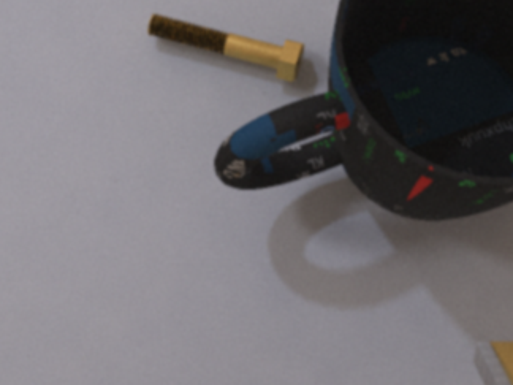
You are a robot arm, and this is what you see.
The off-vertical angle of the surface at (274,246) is 90 degrees.
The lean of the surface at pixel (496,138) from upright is 90 degrees.
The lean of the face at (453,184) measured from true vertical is 1 degree.
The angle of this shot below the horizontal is 76 degrees.
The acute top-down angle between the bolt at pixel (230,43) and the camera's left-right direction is 17 degrees.
